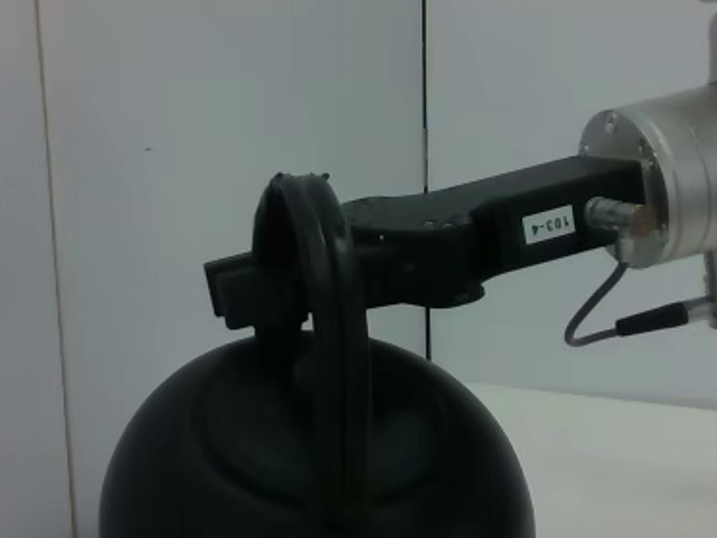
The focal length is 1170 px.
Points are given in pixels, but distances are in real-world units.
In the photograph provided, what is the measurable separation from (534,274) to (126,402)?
1.206 ft

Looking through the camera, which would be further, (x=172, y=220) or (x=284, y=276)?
(x=172, y=220)

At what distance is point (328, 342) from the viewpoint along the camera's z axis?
0.285 metres

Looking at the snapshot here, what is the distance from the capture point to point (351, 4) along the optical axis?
800mm

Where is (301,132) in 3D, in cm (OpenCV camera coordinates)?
(-3.7, -8.9, 76.1)

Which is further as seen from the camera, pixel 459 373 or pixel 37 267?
pixel 459 373

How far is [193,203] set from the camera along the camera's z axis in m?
0.670

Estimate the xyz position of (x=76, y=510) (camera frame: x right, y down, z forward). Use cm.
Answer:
(-14.8, 12.7, 60.3)

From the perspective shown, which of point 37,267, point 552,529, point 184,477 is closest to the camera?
point 184,477

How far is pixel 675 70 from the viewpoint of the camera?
805 millimetres

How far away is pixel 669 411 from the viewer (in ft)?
2.745

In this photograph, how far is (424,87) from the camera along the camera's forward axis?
897mm

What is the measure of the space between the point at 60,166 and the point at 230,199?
14.2 centimetres

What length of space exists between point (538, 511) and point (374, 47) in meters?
0.348

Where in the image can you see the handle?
[313, 284]

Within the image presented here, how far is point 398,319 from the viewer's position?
894 mm

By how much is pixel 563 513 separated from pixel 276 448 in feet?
1.264

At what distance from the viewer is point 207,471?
0.969 feet
